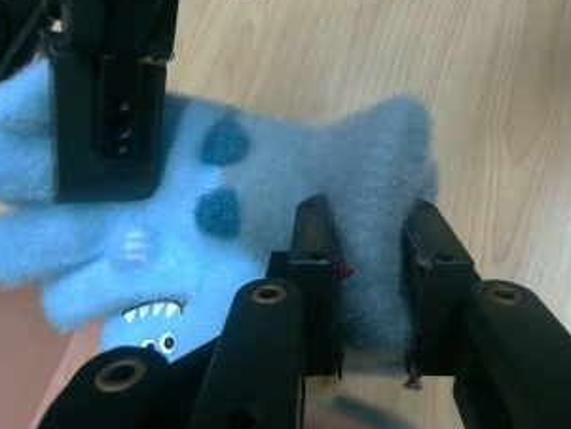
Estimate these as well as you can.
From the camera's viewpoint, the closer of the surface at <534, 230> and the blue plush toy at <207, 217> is the blue plush toy at <207, 217>.
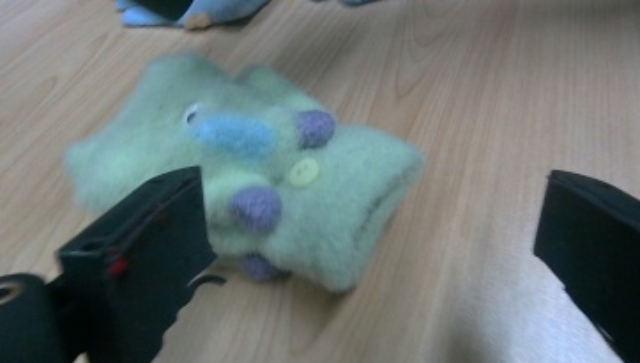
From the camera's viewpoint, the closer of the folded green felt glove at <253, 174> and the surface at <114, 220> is the surface at <114, 220>.
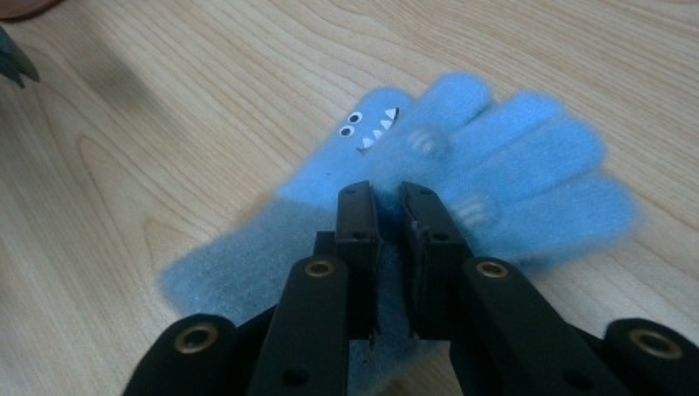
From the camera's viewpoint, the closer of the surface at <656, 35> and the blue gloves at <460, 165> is the blue gloves at <460, 165>.
